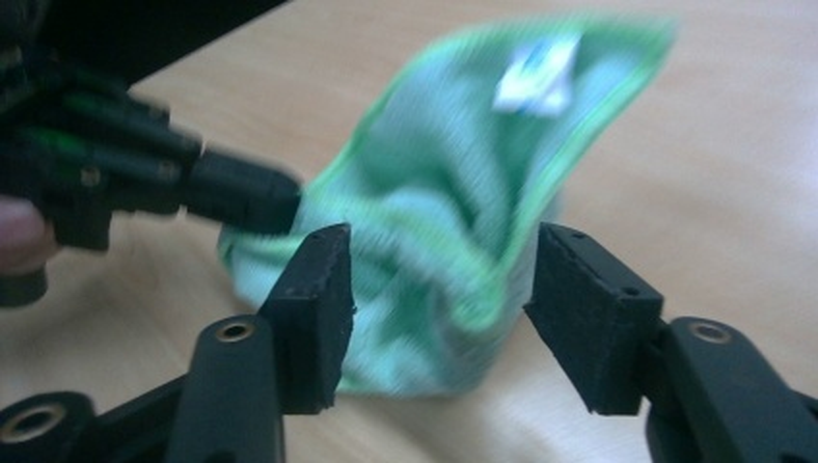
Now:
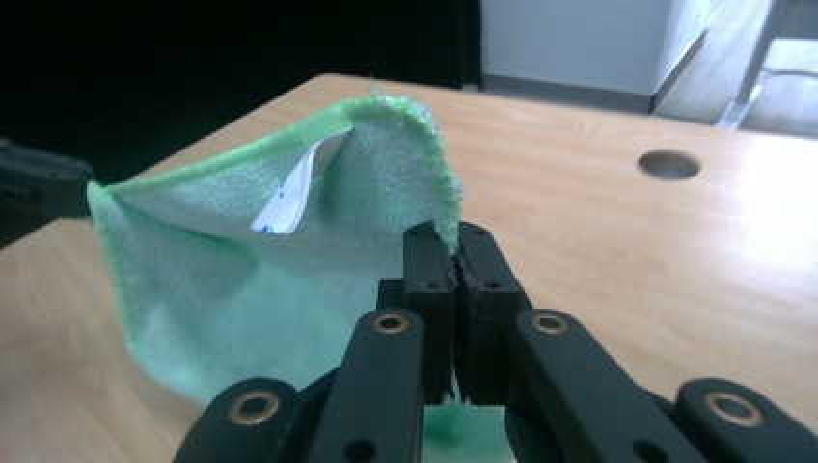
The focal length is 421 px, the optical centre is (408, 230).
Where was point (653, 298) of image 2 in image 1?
out of view
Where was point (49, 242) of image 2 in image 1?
hidden
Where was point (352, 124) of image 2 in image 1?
moved
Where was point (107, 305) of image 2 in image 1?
hidden
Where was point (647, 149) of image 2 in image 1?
out of view
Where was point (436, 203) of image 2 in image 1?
moved
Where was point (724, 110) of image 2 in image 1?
out of view
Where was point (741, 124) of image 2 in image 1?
out of view
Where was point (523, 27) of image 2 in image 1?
out of view
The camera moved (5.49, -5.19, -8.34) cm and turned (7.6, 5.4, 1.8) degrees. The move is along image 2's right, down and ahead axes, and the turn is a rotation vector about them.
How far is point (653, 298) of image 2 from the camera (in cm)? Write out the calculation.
Match in image 1: out of view, so can't triangulate
Depth by eye ≈ 27.5 cm
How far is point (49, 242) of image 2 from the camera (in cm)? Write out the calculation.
Match in image 1: hidden, so can't triangulate
Depth by eye ≈ 45.3 cm
